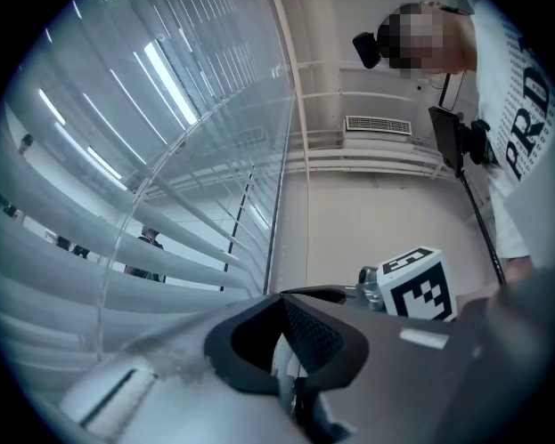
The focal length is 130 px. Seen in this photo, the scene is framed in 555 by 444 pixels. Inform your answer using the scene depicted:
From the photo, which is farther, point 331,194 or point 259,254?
point 331,194

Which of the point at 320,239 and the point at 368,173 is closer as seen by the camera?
the point at 320,239

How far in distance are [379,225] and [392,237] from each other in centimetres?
21.6

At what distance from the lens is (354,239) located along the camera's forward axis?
1.440m

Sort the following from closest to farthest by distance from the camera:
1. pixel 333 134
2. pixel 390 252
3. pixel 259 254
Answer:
pixel 259 254 < pixel 390 252 < pixel 333 134

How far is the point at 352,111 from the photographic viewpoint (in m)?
1.472

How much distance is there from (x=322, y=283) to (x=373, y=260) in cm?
65.4

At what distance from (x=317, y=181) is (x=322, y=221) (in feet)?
2.277

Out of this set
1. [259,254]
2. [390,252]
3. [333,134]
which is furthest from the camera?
[333,134]

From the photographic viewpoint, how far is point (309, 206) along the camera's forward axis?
5.717 feet

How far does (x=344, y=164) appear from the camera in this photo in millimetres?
1581

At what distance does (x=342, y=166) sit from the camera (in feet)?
5.317

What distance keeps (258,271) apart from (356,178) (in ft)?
7.508

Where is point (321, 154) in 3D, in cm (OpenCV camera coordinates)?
(53.3, -83.1, 150.5)

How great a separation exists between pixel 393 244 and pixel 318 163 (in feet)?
4.549

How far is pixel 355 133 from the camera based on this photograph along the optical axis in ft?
4.463

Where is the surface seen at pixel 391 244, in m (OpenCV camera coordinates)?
(1.379, 0.266, 1.330)

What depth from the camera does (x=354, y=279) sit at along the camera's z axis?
4.066 feet

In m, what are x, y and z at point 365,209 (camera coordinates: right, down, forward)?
(1.173, -0.169, 1.601)

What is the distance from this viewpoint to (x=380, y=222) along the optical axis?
4.868 feet

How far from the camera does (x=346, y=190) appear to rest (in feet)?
5.901

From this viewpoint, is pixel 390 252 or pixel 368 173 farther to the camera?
pixel 368 173

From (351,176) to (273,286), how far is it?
2.275 meters
